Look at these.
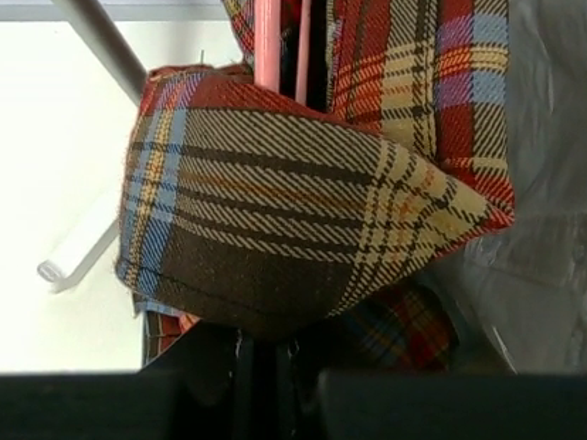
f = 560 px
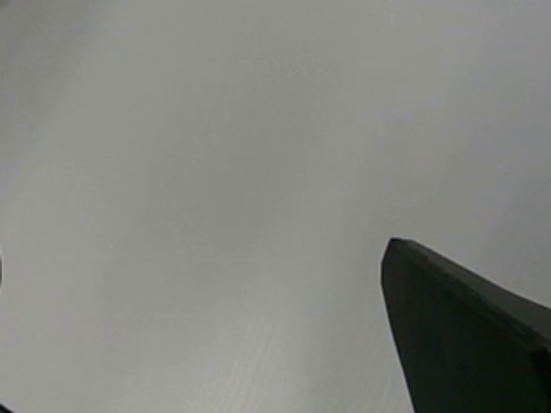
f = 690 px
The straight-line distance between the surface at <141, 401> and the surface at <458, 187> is 22.2 centimetres.
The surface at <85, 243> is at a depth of 46.0 centimetres.
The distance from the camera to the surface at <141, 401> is 41.6 centimetres.
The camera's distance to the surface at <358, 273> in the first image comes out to 9.7 centimetres.
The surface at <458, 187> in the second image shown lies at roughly 38.9 centimetres from the camera.
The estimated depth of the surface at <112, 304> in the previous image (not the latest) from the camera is 50.2 centimetres.
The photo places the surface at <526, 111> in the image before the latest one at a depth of 29.0 centimetres.
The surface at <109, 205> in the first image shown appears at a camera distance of 50.7 centimetres.
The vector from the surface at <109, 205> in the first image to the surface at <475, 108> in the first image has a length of 44.5 centimetres.
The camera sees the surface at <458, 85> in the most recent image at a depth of 40.4 centimetres.
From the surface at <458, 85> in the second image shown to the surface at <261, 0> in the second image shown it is 14.7 centimetres.
